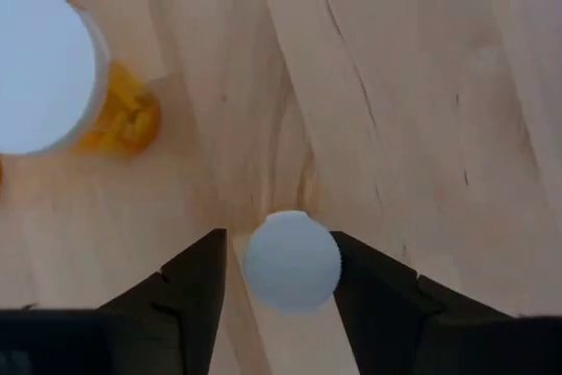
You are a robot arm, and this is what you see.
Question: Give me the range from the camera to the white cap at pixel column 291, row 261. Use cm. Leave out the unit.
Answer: 9

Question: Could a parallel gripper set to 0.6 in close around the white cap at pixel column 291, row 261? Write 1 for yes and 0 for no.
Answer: 0

